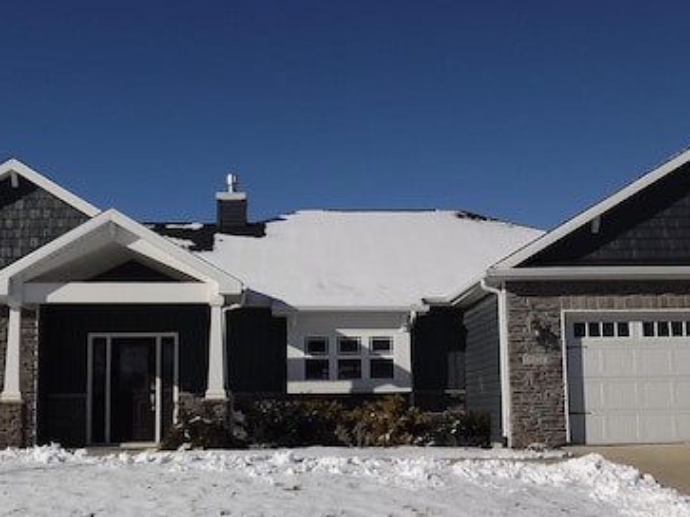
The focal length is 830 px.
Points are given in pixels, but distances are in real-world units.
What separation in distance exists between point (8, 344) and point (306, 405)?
5.27 m

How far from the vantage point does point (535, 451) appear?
12967 mm

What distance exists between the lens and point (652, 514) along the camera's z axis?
8.61m

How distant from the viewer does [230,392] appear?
1534 cm

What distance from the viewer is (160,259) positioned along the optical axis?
47.6 ft

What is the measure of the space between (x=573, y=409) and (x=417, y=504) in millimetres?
6001

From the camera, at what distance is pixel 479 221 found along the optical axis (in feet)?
71.9

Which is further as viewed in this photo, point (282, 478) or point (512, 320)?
point (512, 320)

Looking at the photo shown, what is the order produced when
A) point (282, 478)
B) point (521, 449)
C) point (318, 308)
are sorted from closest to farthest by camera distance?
1. point (282, 478)
2. point (521, 449)
3. point (318, 308)

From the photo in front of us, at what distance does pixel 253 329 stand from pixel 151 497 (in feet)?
25.1

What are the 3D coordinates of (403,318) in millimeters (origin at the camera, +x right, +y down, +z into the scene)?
(1172, 1211, 16618)

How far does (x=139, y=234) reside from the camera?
46.5 ft

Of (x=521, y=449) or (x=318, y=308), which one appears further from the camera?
(x=318, y=308)

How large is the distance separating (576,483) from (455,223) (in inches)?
474

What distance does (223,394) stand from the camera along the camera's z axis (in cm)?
1381

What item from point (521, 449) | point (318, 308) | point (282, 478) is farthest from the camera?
point (318, 308)

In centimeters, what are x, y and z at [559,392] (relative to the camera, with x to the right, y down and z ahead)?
(354, 222, 1372)

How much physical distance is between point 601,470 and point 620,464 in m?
0.92

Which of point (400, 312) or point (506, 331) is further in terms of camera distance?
point (400, 312)

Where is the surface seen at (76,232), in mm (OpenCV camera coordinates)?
(-4523, -423, 13934)

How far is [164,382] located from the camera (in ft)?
51.0

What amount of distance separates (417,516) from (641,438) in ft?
23.0

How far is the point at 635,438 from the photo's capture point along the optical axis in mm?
13788
